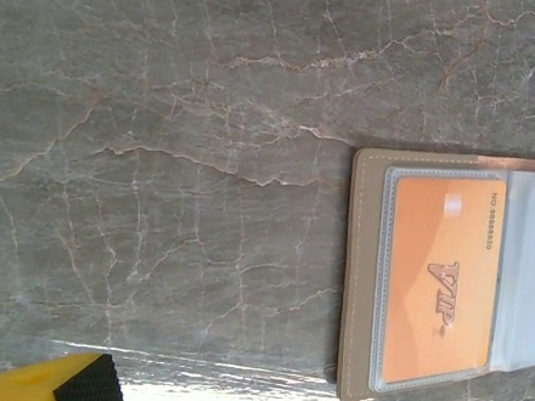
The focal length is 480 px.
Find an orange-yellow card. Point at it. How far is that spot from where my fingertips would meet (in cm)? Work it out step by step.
Where the fingertips would meet: at (343, 377), depth ≈ 9.4 cm
Orange-yellow card: at (446, 232), depth ≈ 19.9 cm
Forward = object depth - fingertip depth = 19.9 - 9.4 = 10.5 cm
Right of the fingertips ≈ 4.4 cm
Down from the fingertips ≈ -2.1 cm
Straight-line distance = √(forward² + right² + down²) = √(10.5² + 4.4² + (-2.1)²) = 11.6 cm
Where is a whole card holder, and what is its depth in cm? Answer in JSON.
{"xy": [484, 259], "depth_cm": 20.9}
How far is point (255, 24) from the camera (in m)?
0.17
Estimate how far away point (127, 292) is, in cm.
16.4
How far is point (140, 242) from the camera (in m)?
0.16
